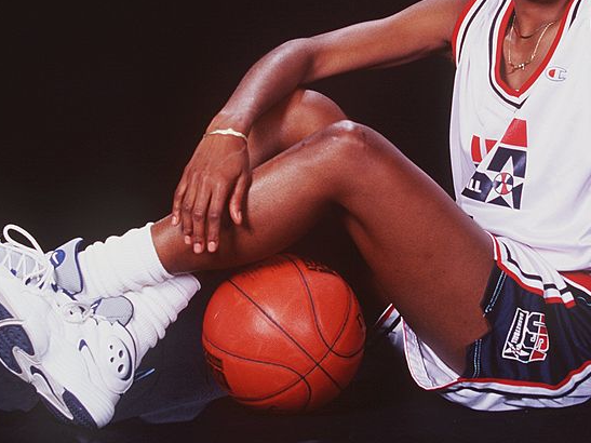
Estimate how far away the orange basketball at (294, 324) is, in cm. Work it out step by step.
Edges: (201, 333), (367, 333)
Actual size ~ 30.7 cm
Size in pixels = 367 - 201 = 166 px
Focal length ~ 1040 px
Distance from the camera = focal length * actual size / size in pixels = 1040 * 30.7 / 166 = 192.3 cm
